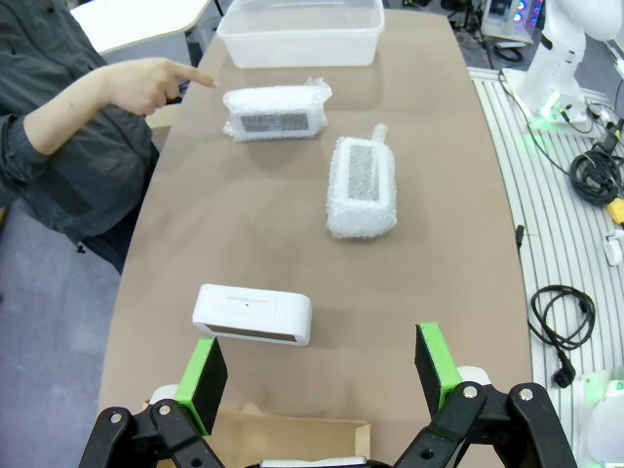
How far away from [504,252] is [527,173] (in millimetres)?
339

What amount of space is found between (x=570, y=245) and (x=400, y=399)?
1.681 ft

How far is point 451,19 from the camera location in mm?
2074

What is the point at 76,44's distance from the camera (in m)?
0.47

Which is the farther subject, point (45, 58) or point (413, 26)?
point (413, 26)

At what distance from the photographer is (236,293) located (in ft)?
1.30

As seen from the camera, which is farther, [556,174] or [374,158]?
[556,174]

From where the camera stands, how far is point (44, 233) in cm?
168.7

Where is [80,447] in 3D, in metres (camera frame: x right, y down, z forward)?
(-1.062, 0.941, 1.150)

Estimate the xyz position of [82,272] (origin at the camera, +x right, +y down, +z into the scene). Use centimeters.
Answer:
(-120.8, 17.2, 156.2)

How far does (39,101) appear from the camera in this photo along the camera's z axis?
1.343 feet

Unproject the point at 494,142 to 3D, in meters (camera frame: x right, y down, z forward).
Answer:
(0.417, -0.224, 0.728)

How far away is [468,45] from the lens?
2072 millimetres

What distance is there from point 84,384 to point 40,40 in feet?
4.86

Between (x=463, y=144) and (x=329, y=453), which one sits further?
(x=463, y=144)

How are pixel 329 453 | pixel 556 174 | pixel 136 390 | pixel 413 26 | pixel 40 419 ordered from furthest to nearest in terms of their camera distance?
pixel 40 419 > pixel 413 26 > pixel 556 174 > pixel 136 390 > pixel 329 453

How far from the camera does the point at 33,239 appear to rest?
1679 millimetres

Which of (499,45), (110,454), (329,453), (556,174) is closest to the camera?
(110,454)

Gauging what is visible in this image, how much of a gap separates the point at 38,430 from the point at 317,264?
1796 millimetres

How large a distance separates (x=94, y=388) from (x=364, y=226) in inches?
59.88

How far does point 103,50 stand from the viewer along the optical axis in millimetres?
829

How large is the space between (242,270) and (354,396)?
0.23m

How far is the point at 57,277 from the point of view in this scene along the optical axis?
1555 mm
